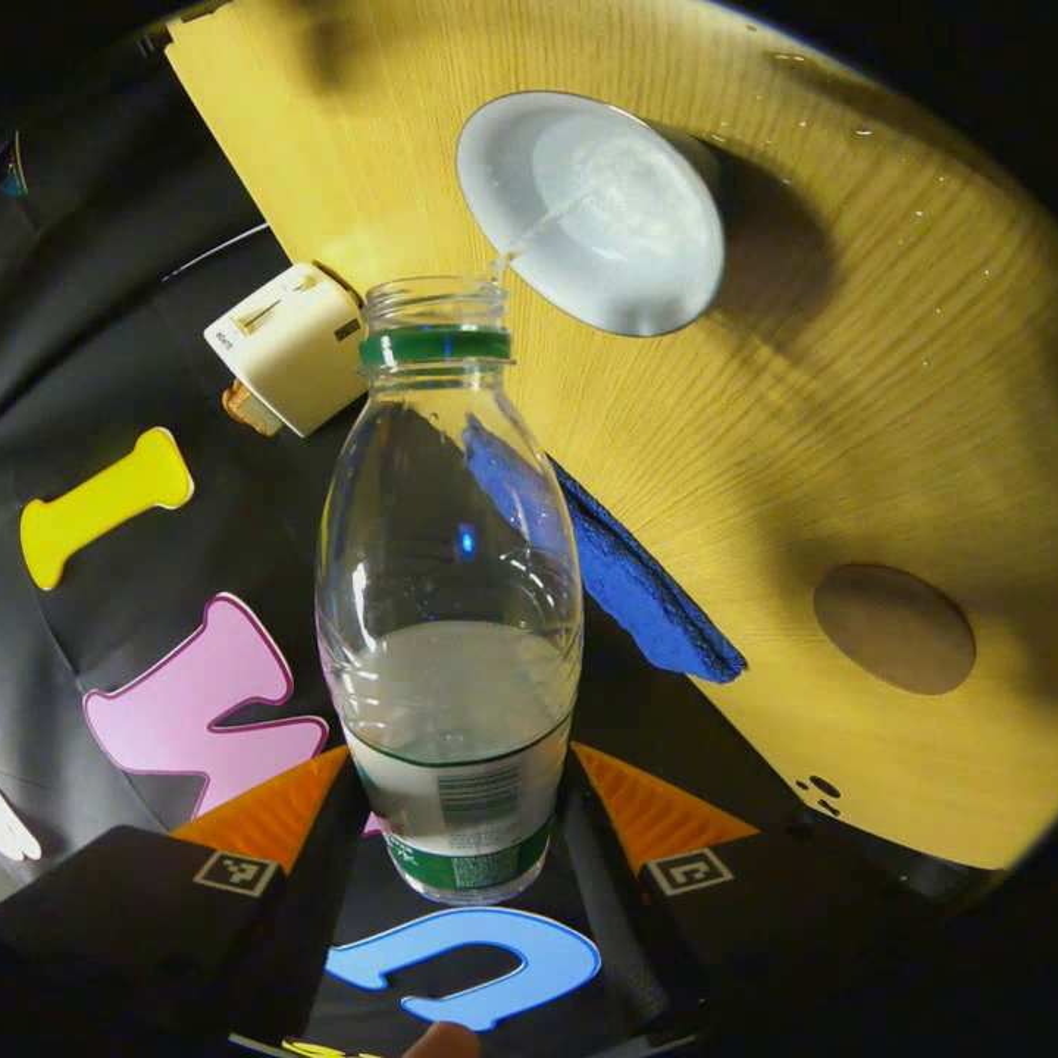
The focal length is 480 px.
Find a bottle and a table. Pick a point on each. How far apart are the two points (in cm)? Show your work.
Bottle: at (448, 617), depth ≈ 8.6 cm
Table: at (845, 441), depth ≈ 10.9 cm
Difference in the image plane ≈ 12.8 cm
Depth difference = 10.9 - 8.6 = 2.3 cm
Distance = √(difference in the image plane² + depth difference²) = √(12.8² + 2.3²) = 13.0 cm
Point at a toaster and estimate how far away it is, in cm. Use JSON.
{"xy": [288, 346], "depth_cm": 43.1}
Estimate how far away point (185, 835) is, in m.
0.070
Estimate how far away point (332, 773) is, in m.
0.114
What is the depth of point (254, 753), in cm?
40.1
